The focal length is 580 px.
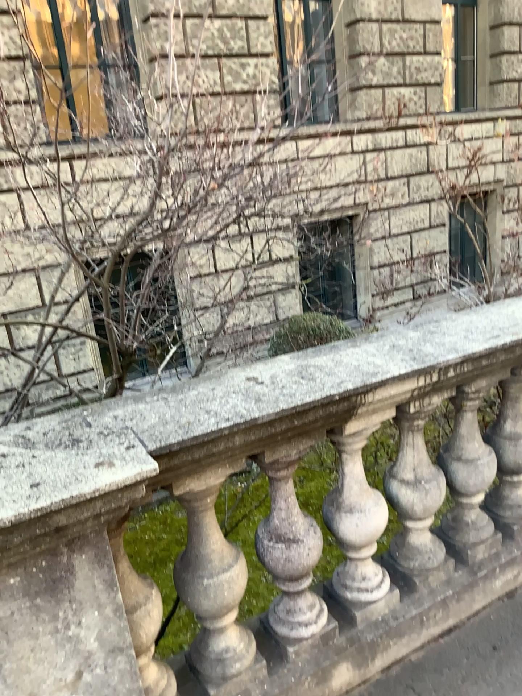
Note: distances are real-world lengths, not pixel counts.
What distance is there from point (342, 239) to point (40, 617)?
68.1 inches

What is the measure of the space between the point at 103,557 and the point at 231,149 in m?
1.30

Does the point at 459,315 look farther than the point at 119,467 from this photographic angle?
Yes

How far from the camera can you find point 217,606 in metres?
1.52

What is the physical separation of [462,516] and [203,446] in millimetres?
1166

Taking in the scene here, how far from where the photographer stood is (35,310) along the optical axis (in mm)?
1748

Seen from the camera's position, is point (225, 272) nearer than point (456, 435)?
Yes

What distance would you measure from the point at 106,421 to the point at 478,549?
1491 mm

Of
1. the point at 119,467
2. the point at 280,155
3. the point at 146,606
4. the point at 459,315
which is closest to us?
the point at 119,467

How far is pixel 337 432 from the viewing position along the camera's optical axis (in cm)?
160

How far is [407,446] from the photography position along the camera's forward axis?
1.92 metres

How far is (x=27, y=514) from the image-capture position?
102cm

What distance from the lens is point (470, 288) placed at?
298cm

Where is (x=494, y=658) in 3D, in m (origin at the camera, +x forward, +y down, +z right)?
(1.87, 1.03, 0.77)

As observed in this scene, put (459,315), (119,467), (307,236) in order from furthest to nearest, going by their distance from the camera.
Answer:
(307,236) → (459,315) → (119,467)

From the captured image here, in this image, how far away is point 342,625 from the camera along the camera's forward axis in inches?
70.3

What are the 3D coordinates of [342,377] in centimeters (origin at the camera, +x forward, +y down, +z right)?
(149, 10, 21)

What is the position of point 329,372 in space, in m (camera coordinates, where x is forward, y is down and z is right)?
(1.52, 0.08, 0.18)

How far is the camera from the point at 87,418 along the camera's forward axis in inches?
51.8

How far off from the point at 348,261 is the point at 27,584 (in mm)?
1706

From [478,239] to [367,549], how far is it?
173cm

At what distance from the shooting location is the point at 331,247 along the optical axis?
7.80ft

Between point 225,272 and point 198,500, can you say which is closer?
point 198,500
